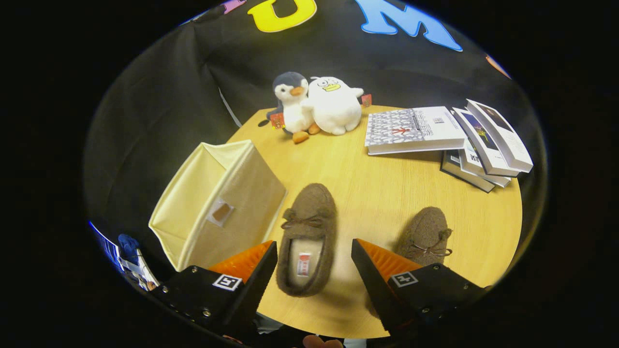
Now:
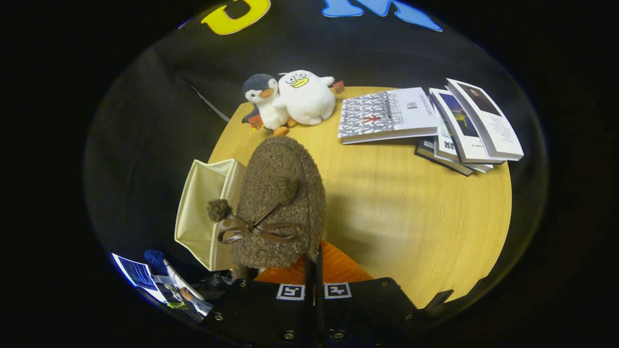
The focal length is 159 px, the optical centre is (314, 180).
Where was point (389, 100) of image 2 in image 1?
[416, 115]
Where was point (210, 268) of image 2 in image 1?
[178, 267]
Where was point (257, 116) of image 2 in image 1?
[281, 115]
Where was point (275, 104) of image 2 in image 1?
[303, 104]
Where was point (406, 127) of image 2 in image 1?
[437, 138]
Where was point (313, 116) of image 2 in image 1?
[338, 124]
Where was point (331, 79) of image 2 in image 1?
[360, 91]
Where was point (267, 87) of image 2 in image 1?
[299, 85]
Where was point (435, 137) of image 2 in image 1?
[461, 151]
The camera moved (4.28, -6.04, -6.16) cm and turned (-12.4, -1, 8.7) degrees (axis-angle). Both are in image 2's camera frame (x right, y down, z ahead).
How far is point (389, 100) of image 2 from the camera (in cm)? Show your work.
In image 1: (416, 115)
Lens distortion: too large to triangulate
Depth ≈ 32.5 cm
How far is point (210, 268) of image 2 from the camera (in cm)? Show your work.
In image 1: (178, 267)
Lens distortion: too large to triangulate
Depth ≈ 21.0 cm
